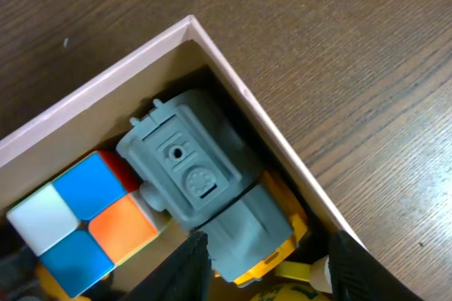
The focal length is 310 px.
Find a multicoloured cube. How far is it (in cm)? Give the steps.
Pixel: (90, 196)
Endpoints: (57, 177), (121, 262)
Apparent size = sqrt((121 - 57)^2 + (262 - 177)^2) = 106 px
Physical size: about 4.9 cm
Depth = focal length * physical size / apparent size = 310 * 4.9 / 106 = 14.3 cm
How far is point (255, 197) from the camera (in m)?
0.130
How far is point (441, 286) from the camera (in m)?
0.211
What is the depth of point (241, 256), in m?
0.130
